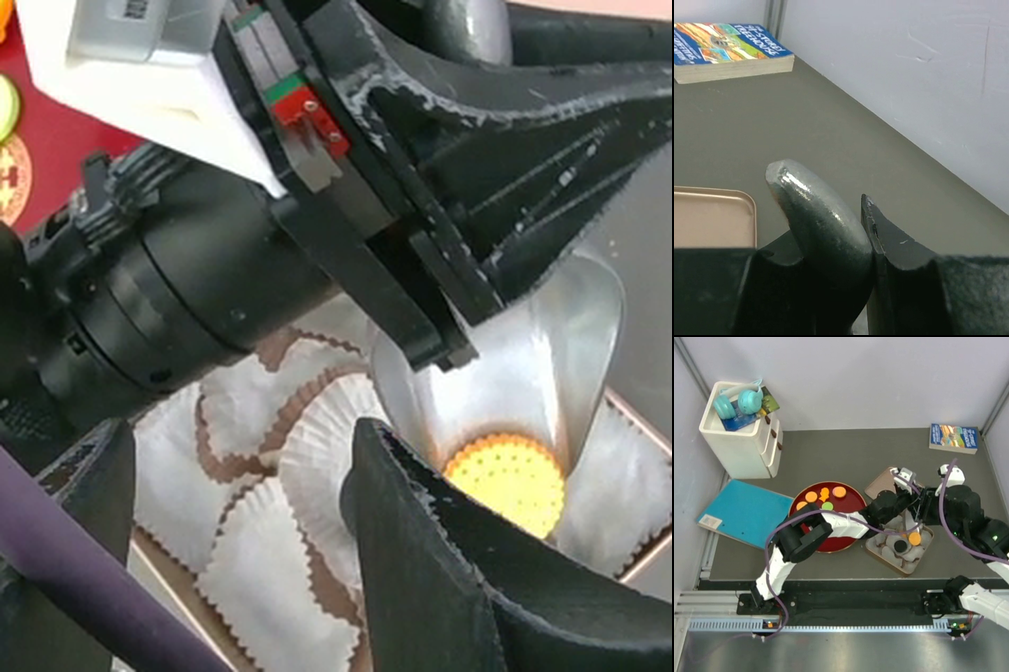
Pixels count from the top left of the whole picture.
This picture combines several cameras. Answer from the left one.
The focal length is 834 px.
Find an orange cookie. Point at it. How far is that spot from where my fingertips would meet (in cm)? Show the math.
Where the fingertips would meet: at (241, 436), depth ≈ 14.9 cm
Orange cookie: at (507, 477), depth ≈ 31.6 cm
Forward = object depth − fingertip depth = 31.6 − 14.9 = 16.7 cm
Right of the fingertips ≈ 9.7 cm
Down from the fingertips ≈ 3.9 cm
Total distance = √(forward² + right² + down²) = √(16.7² + 9.7² + 3.9²) = 19.7 cm
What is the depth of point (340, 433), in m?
0.37
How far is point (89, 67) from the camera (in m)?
0.12
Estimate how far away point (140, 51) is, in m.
0.12
